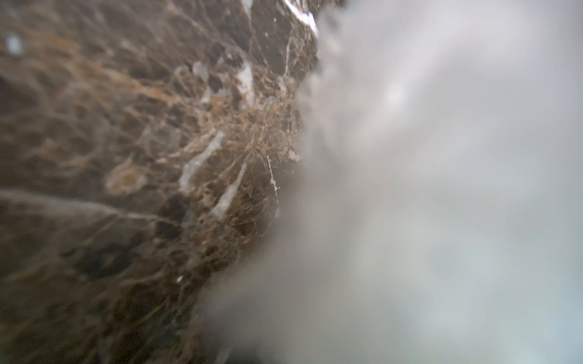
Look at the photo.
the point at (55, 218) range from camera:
42 millimeters
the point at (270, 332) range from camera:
70 millimeters
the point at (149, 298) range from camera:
58 millimeters
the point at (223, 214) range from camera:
77 millimeters
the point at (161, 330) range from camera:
61 millimeters
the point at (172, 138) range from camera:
60 millimeters
